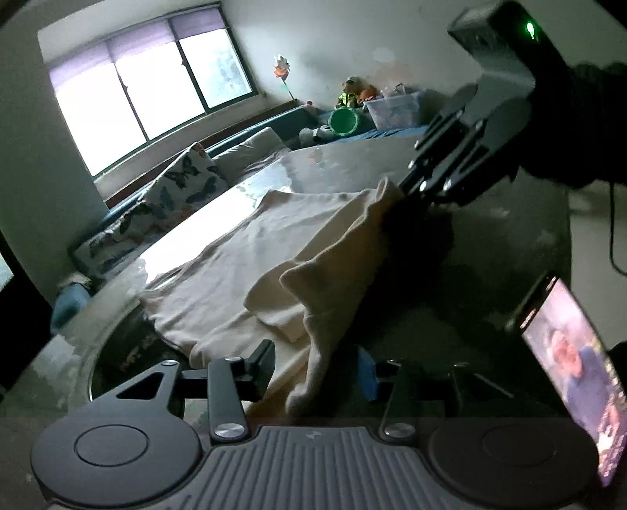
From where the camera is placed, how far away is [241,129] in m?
2.51

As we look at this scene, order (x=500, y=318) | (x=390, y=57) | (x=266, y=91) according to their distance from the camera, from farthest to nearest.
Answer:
(x=266, y=91) > (x=390, y=57) > (x=500, y=318)

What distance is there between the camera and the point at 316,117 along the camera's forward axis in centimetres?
254.3

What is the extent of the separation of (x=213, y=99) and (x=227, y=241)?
3049 millimetres

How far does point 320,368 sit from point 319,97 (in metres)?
2.93

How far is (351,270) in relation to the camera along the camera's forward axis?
0.21 meters

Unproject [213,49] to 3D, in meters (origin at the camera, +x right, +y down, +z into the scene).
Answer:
(-1.129, -2.552, 2.384)

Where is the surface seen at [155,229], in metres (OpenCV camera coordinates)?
(-1.014, -0.311, 1.656)

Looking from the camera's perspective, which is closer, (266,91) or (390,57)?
(390,57)

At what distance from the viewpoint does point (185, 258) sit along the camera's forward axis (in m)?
0.45

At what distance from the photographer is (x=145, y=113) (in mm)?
2180

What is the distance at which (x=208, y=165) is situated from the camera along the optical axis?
186.7 centimetres

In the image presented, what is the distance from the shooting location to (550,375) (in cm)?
11.8

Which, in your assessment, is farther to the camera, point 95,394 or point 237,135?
point 237,135

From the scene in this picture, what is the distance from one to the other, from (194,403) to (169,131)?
3.04 meters

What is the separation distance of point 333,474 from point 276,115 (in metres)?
2.83

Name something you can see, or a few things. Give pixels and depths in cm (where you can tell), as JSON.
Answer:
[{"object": "plastic box", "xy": [396, 108], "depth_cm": 179.1}, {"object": "round grey table", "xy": [353, 161], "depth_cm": 53.3}, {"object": "cream garment", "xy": [273, 250], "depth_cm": 34.7}, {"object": "green bowl", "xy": [345, 121], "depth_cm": 214.5}, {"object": "phone", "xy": [568, 365]}]

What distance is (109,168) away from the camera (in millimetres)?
2091
